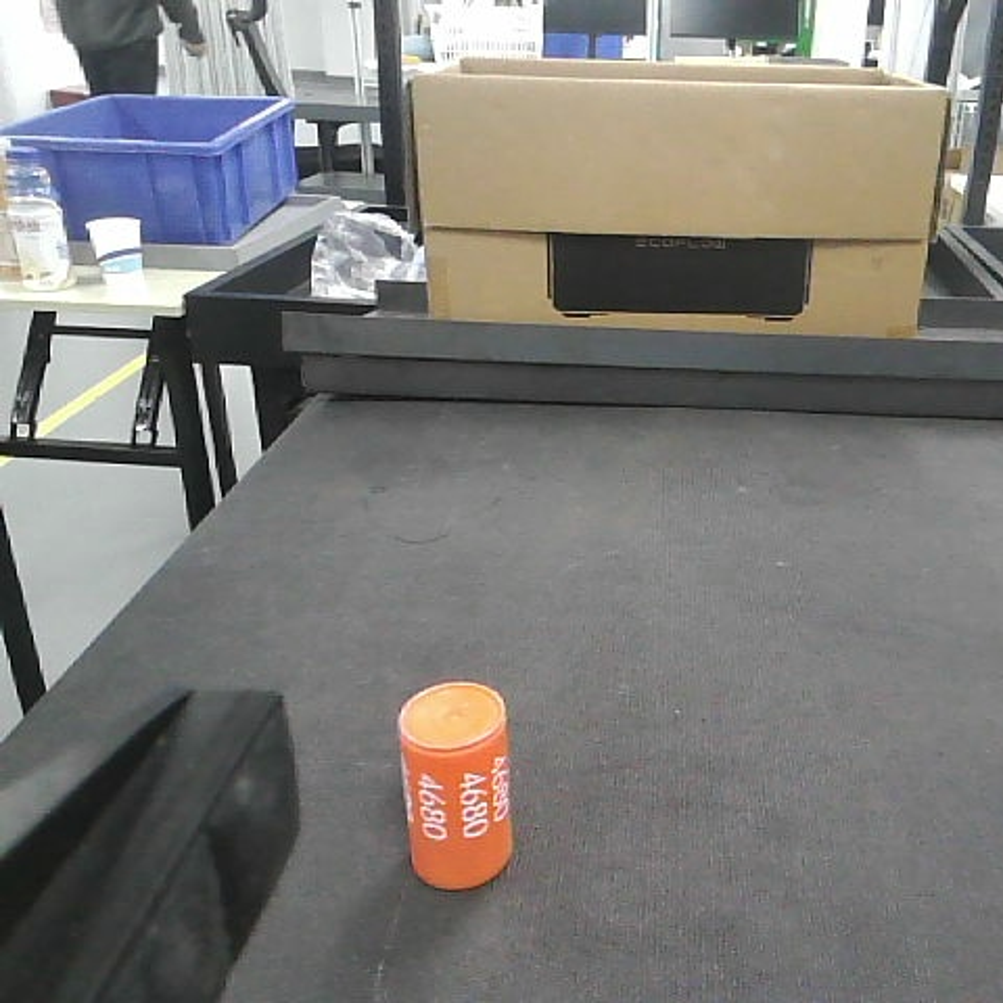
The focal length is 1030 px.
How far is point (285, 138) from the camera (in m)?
1.813
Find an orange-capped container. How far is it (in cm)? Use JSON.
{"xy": [452, 721], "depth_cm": 44.4}
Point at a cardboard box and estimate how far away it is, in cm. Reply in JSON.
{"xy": [611, 193], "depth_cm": 91.8}
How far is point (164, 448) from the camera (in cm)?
149.0
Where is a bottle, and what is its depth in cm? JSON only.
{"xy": [34, 214], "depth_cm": 136.4}
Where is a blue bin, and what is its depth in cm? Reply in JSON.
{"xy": [201, 168], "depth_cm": 150.2}
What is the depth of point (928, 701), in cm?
59.4
